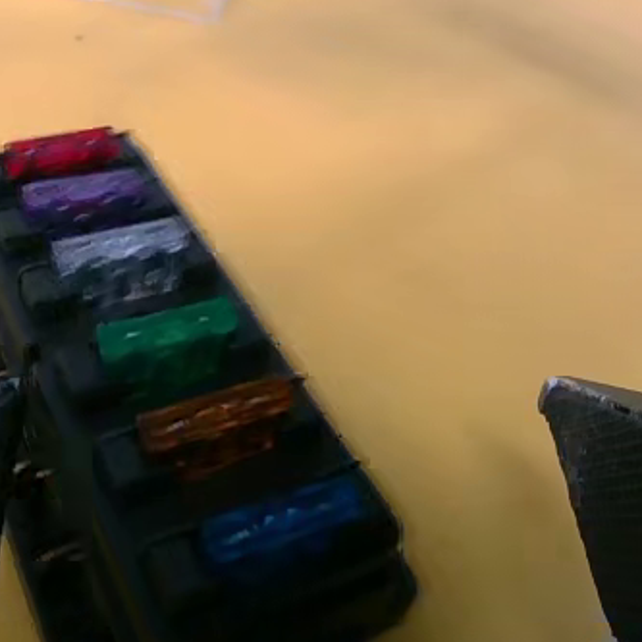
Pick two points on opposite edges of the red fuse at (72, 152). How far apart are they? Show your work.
Actual size: about 2.2 cm
Edge pixels: (4, 164), (118, 145)
Apparent size = sqrt((118 - 4)^2 + (164 - 145)^2) = 116 px
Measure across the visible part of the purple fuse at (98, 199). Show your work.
Actual size: about 2.1 cm
Edge pixels: (24, 210), (146, 193)
Apparent size = sqrt((146 - 24)^2 + (210 - 193)^2) = 123 px
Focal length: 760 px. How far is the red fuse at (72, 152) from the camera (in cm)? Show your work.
Depth = focal length * actual size / apparent size = 760 * 2.2 / 116 = 14.4 cm
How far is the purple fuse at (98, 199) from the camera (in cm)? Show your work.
Depth = focal length * actual size / apparent size = 760 * 2.1 / 123 = 13.0 cm
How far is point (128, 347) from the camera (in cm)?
10.3
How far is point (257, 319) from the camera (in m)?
0.116
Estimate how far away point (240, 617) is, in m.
0.090
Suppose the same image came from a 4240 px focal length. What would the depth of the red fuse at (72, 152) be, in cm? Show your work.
Depth = focal length * actual size / apparent size = 4240 * 2.2 / 116 = 80.4 cm
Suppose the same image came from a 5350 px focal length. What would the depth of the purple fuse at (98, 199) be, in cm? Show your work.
Depth = focal length * actual size / apparent size = 5350 * 2.1 / 123 = 91.3 cm
